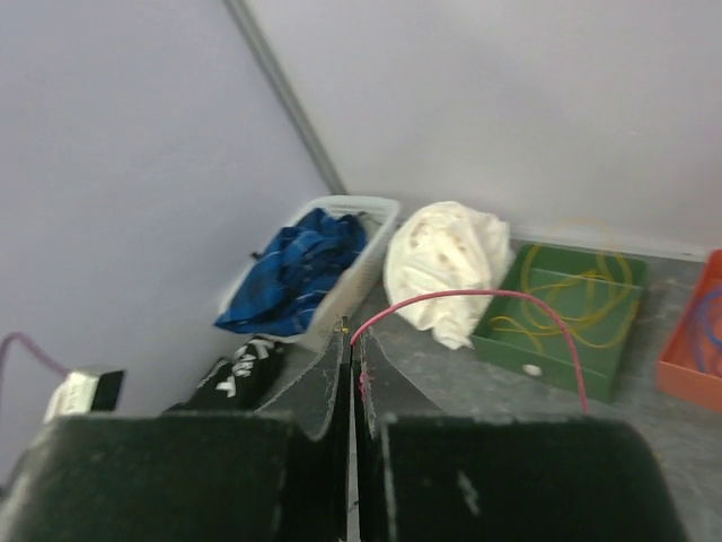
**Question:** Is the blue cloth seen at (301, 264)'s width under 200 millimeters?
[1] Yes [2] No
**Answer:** 1

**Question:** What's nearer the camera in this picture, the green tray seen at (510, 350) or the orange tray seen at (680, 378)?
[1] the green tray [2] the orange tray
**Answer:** 2

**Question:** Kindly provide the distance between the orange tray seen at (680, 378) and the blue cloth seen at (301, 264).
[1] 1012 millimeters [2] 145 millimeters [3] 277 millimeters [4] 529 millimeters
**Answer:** 4

